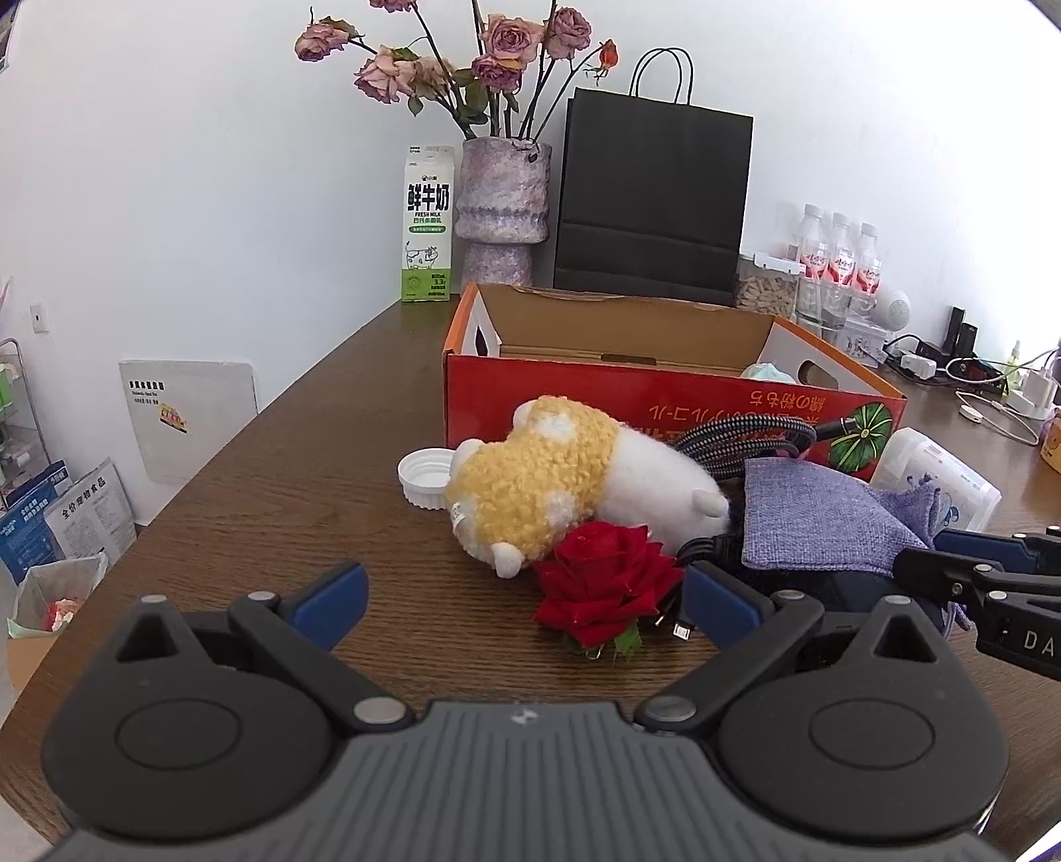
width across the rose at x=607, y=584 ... 5.6 centimeters
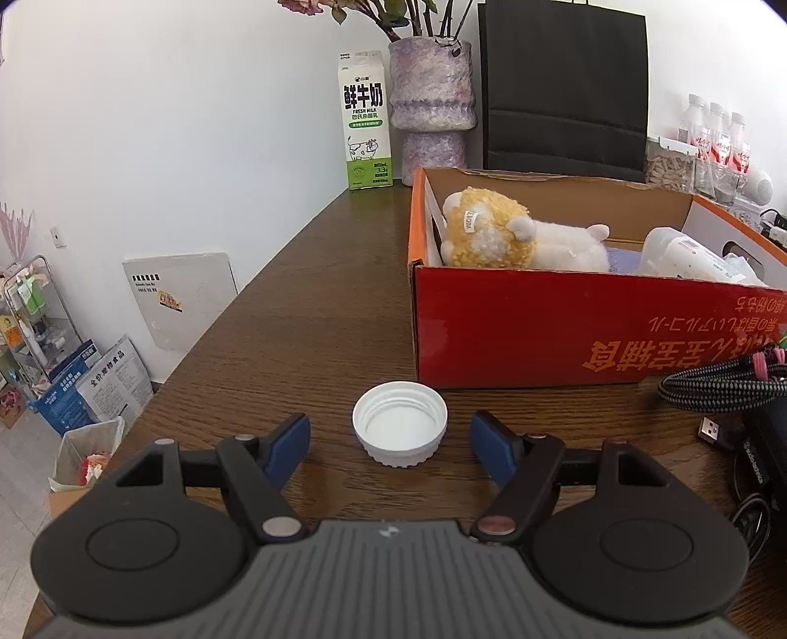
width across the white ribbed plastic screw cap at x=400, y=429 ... 4.1 centimeters
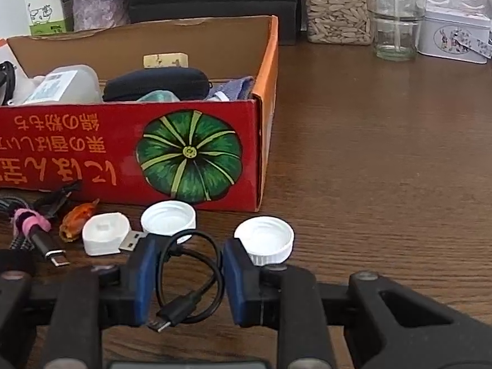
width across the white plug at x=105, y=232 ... 2.7 centimeters
